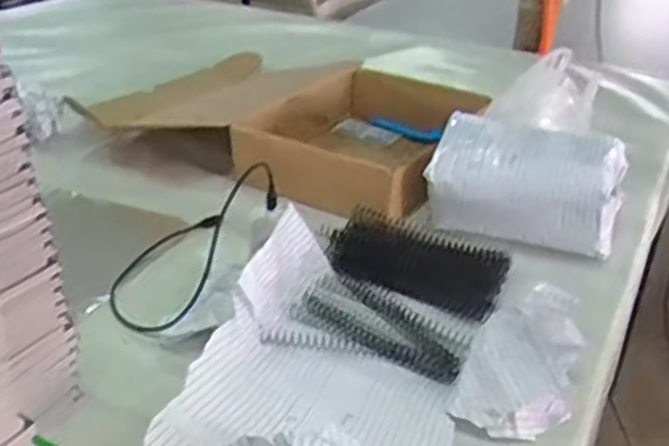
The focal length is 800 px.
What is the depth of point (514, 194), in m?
0.776
